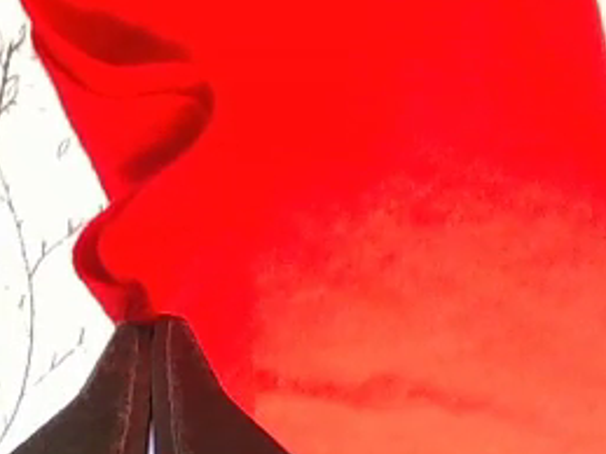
How much farther into the scene does pixel x=300, y=420 lie than pixel x=466, y=10? Use centimetres.
=> 6.4 centimetres
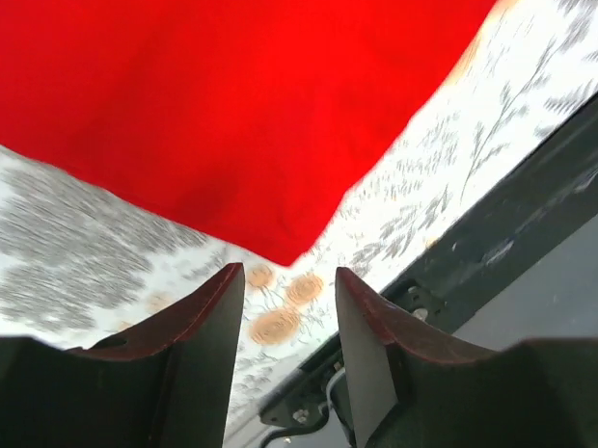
How much farther into the scene does pixel x=300, y=30 lie than pixel x=371, y=309? Use centimetres.
=> 7.6 centimetres
